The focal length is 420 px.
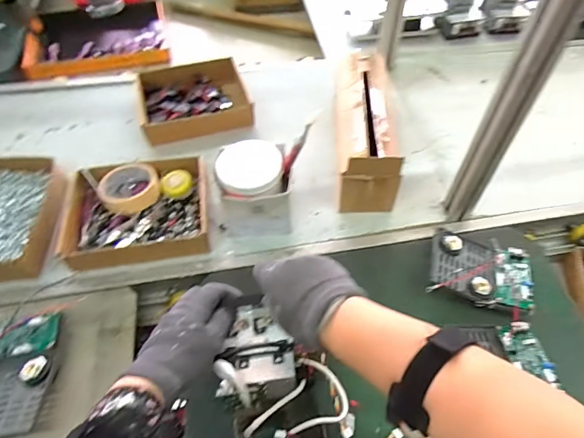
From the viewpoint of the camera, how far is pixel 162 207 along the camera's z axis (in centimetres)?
74.0

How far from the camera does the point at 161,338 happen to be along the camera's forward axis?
42.9 centimetres

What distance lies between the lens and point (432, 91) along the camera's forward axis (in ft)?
3.073

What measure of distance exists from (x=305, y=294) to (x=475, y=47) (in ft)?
3.195

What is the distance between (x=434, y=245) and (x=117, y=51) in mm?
995

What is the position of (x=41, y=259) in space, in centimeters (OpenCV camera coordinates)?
(-41.1, 6.6, 72.7)

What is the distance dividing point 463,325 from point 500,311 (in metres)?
0.062

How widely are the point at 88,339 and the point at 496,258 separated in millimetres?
628

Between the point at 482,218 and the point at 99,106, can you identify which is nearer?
the point at 482,218

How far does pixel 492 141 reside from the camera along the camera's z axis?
0.560 metres

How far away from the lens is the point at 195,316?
0.449 m

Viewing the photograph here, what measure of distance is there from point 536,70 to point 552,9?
2.81 inches

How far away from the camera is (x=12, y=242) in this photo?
0.701 meters

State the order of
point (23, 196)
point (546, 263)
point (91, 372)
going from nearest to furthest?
point (91, 372) → point (546, 263) → point (23, 196)

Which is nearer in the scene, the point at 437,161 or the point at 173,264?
the point at 173,264

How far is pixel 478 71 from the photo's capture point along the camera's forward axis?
97.2cm

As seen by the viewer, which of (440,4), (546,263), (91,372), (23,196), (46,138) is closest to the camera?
(91,372)

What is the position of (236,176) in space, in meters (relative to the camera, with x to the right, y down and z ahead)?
(-0.083, -0.066, 0.650)

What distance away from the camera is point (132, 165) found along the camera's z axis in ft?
2.521

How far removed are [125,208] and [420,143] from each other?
570mm

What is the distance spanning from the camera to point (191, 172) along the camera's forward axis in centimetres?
77.3

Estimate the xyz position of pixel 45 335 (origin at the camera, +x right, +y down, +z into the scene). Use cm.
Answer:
(-33.8, 15.9, 61.0)

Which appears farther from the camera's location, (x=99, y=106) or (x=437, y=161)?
(x=99, y=106)
